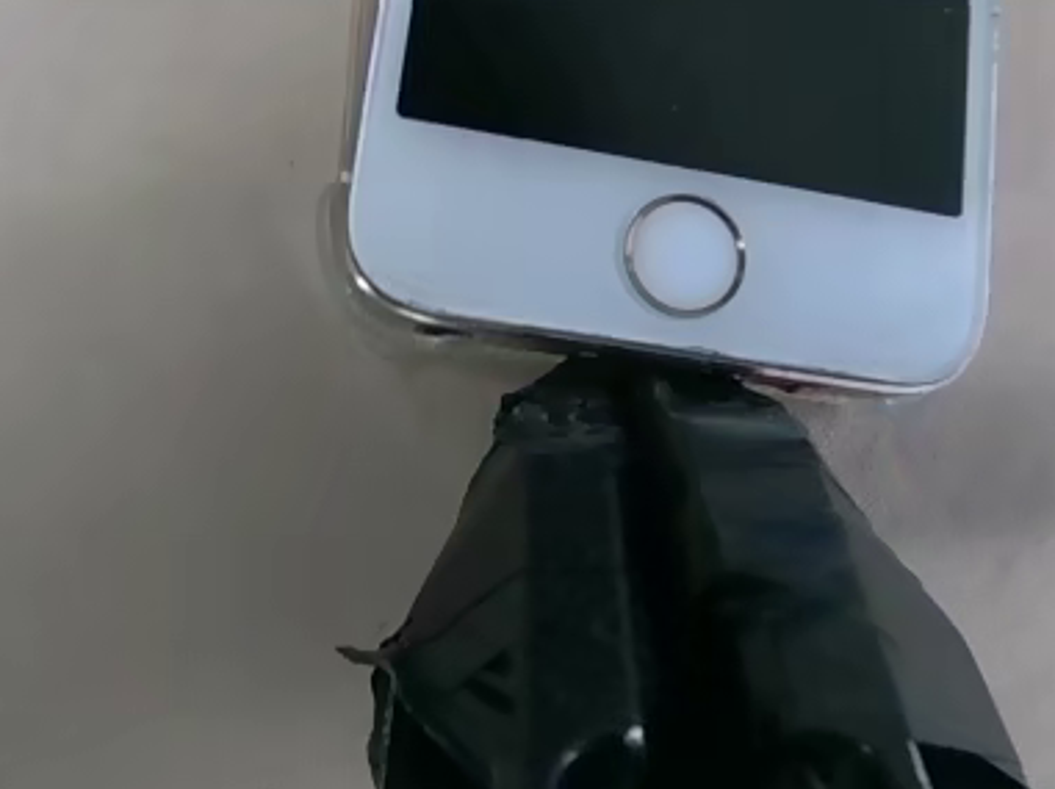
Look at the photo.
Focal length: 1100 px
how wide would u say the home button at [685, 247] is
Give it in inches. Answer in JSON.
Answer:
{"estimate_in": 0.4}
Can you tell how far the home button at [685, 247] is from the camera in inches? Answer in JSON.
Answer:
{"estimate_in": 3.6}
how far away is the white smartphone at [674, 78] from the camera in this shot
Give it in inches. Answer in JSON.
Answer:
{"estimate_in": 3.7}
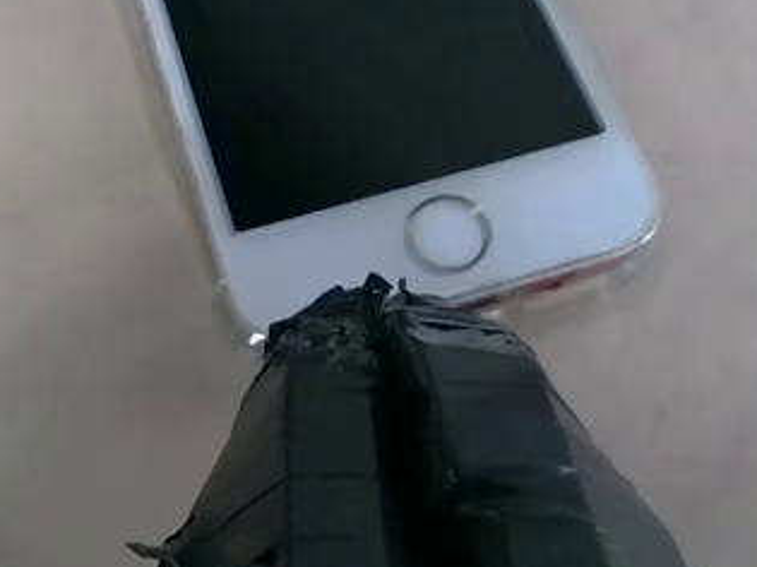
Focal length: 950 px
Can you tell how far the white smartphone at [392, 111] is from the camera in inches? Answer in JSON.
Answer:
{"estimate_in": 5.0}
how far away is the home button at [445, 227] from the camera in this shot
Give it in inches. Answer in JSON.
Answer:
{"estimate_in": 4.8}
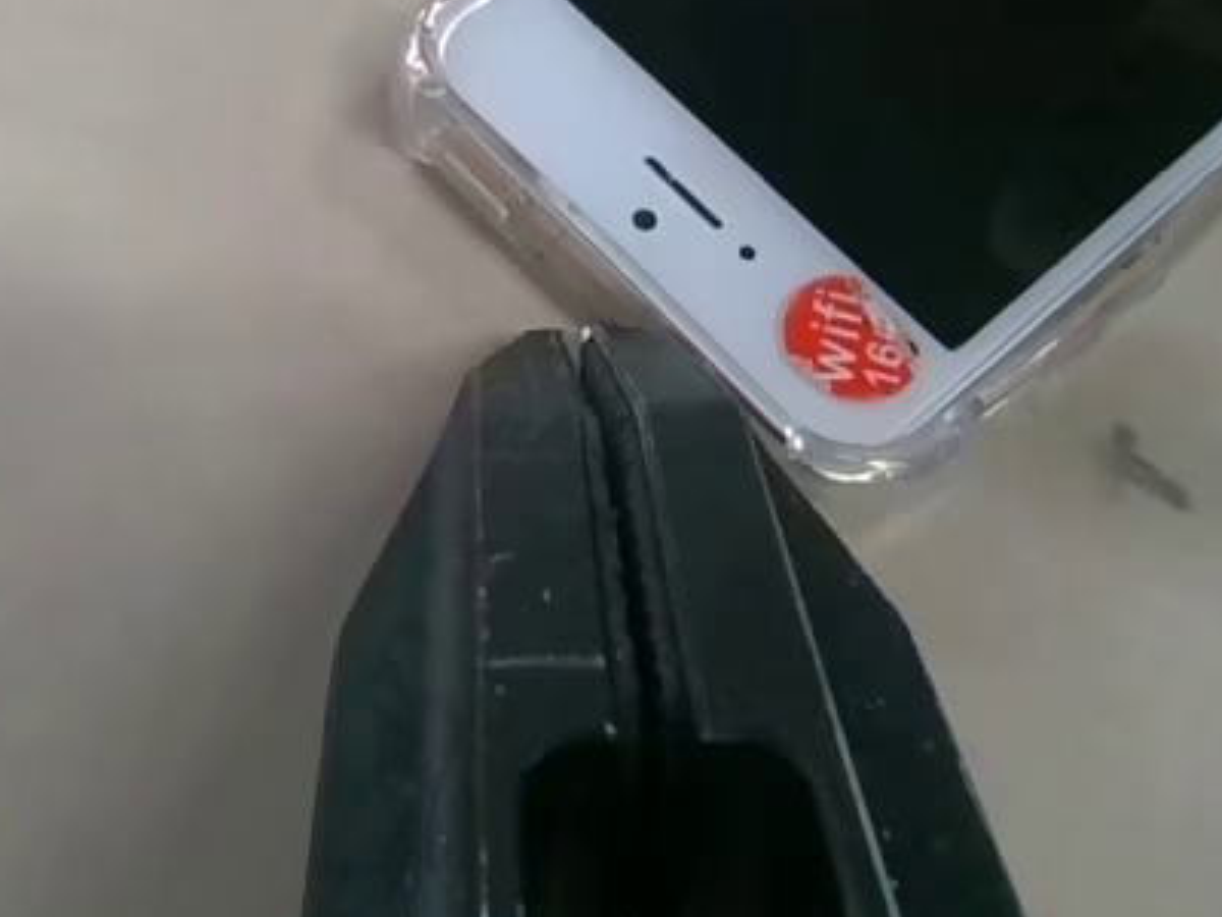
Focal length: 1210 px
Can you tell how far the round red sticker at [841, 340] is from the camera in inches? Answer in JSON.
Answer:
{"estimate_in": 4.0}
